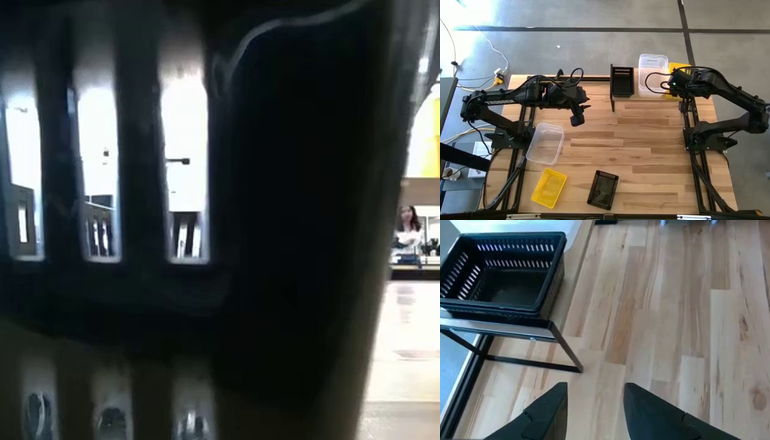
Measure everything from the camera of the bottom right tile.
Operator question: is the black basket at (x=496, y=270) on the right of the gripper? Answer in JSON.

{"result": false}

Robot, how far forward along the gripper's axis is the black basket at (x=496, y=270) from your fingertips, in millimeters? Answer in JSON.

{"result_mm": 272}

